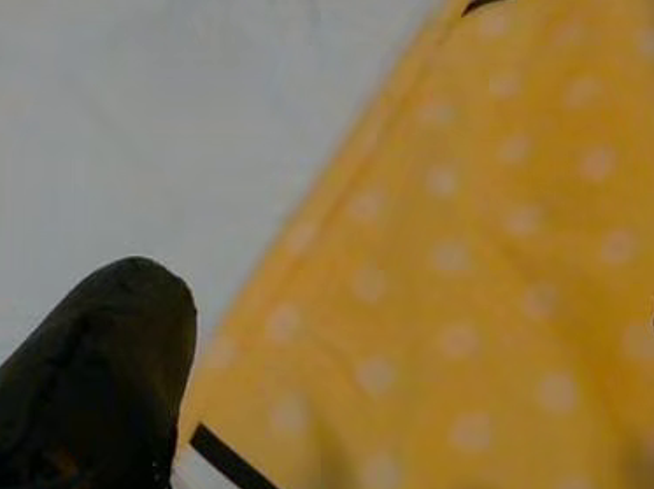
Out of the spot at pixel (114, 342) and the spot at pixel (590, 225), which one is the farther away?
spot at pixel (590, 225)
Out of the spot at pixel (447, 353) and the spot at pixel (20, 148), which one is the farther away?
spot at pixel (20, 148)
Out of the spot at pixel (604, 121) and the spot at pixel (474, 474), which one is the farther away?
spot at pixel (604, 121)
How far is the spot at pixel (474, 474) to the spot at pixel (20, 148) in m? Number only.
0.207
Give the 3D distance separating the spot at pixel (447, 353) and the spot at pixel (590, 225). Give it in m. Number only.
0.058
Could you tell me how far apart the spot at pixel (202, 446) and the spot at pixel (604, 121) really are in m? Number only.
0.157
